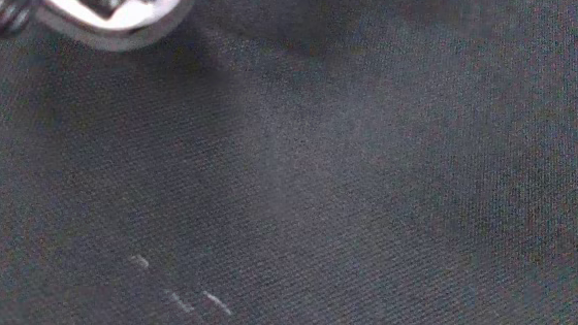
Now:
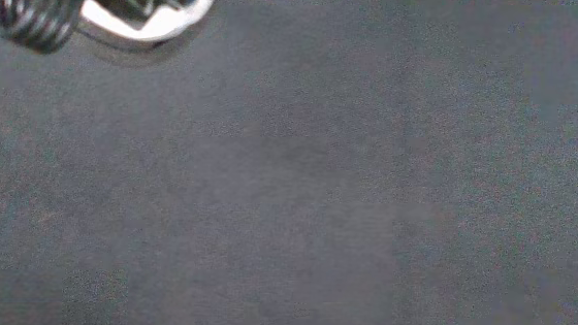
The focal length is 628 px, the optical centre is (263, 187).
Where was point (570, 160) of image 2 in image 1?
out of view
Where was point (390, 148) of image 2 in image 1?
out of view
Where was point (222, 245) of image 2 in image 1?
[411, 121]
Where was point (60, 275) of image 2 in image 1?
[179, 146]
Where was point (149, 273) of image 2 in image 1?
[307, 155]
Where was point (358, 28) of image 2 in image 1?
out of view
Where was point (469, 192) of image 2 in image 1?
out of view
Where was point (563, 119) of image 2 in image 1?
out of view
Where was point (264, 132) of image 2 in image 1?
out of view
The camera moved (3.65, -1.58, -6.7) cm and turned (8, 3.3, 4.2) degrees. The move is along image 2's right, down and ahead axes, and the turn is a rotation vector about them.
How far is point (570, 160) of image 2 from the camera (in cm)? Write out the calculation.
In image 1: out of view, so can't triangulate
Depth ≈ 26.8 cm
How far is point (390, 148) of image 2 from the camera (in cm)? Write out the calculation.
In image 1: out of view, so can't triangulate
Depth ≈ 24.4 cm
